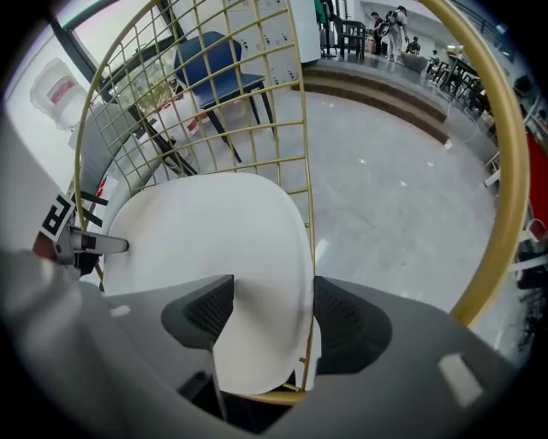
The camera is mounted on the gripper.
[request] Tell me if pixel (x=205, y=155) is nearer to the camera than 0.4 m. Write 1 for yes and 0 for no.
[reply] 0
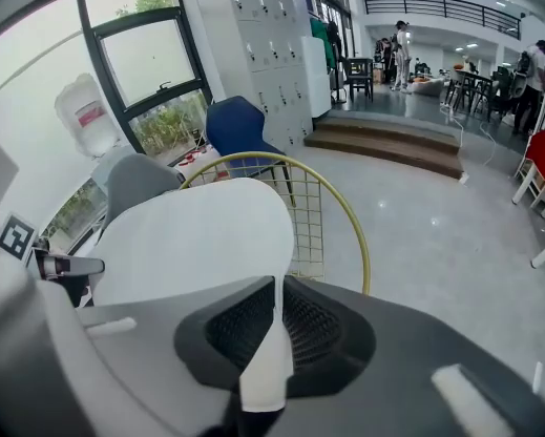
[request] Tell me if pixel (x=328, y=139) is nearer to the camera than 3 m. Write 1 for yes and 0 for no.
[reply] 1
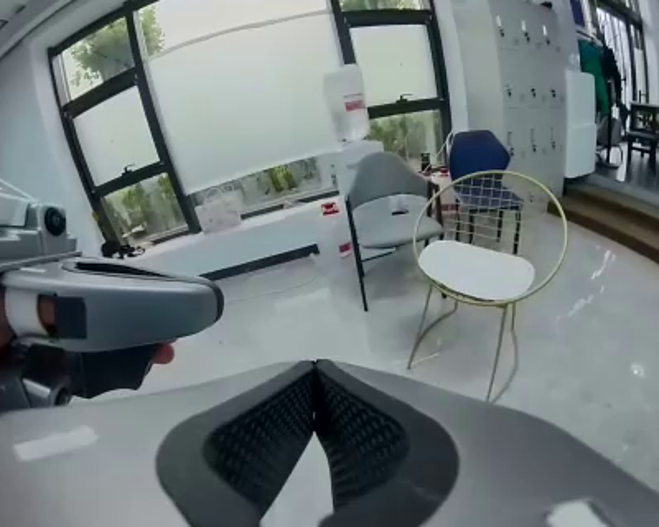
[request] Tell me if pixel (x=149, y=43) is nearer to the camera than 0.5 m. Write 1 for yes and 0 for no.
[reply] 0
